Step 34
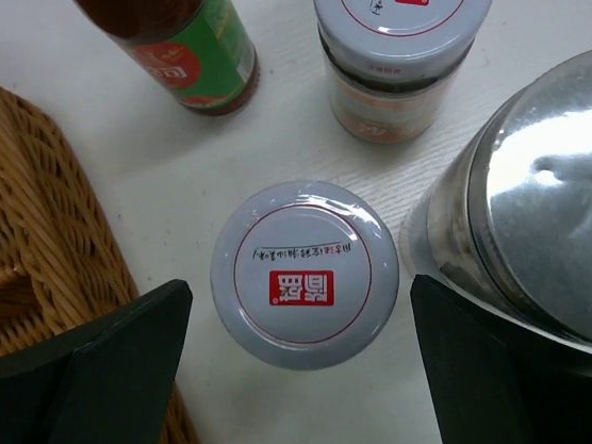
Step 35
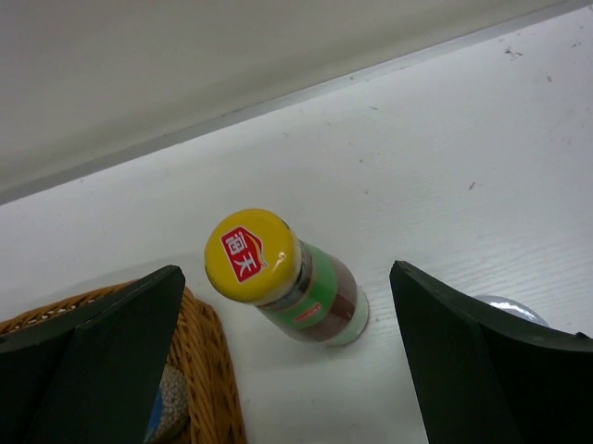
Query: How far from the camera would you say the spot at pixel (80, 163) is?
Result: 44.5cm
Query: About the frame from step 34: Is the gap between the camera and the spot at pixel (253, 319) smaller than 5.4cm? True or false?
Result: false
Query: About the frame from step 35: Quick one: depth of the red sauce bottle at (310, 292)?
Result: 14.7cm
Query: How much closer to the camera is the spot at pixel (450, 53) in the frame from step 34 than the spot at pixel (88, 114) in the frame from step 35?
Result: 24.6cm
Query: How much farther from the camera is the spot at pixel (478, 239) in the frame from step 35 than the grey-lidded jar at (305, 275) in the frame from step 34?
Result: 15.2cm
